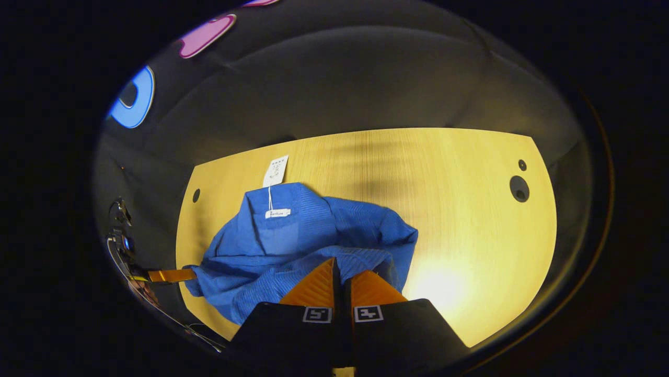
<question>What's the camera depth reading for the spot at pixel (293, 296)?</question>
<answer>about 8 cm</answer>
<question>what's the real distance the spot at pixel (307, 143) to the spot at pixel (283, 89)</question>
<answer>about 16 cm</answer>
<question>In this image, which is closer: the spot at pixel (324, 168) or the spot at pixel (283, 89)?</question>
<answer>the spot at pixel (283, 89)</answer>
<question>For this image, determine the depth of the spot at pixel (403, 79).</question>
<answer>about 15 cm</answer>
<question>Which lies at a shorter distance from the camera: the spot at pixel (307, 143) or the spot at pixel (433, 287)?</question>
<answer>the spot at pixel (433, 287)</answer>
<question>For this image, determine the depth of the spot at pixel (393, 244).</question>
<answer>about 20 cm</answer>
